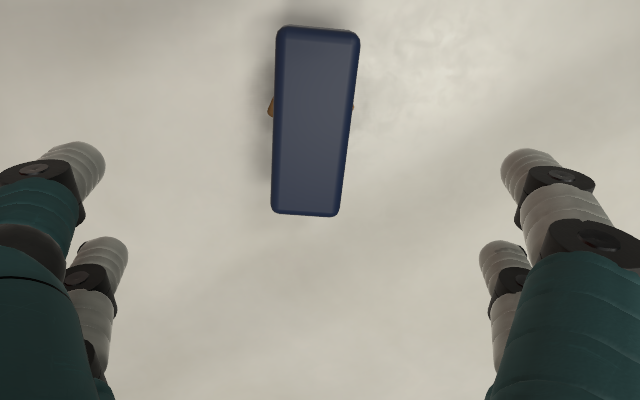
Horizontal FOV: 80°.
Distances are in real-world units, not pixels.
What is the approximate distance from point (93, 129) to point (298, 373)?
0.547 meters

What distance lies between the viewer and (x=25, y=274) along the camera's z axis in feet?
0.205

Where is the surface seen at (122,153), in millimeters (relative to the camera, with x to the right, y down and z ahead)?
(-269, -63, 517)

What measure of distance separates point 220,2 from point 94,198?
12.94 inches

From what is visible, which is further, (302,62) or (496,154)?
(496,154)

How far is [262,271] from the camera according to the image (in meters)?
0.613

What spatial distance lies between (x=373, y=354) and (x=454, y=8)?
1.896 ft

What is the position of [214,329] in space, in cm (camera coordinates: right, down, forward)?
(-18.7, 22.9, 67.0)

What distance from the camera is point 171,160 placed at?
523 millimetres

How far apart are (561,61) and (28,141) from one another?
69.8cm

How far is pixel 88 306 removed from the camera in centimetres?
10.8

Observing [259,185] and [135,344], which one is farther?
[135,344]

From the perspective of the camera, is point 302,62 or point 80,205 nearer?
point 80,205

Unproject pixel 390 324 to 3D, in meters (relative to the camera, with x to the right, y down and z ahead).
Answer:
(0.125, 0.221, 0.671)

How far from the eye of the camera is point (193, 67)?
46.7cm

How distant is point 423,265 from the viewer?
612 millimetres

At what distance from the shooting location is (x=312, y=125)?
0.403 metres

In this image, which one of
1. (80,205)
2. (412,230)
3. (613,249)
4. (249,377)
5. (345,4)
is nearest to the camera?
(613,249)

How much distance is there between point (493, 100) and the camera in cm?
49.2

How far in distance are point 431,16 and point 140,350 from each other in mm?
715

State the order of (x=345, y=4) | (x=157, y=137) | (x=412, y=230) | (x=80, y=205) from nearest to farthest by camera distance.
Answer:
(x=80, y=205) → (x=345, y=4) → (x=157, y=137) → (x=412, y=230)

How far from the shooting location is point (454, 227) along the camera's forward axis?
0.580 meters

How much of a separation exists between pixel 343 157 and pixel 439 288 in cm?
33.7
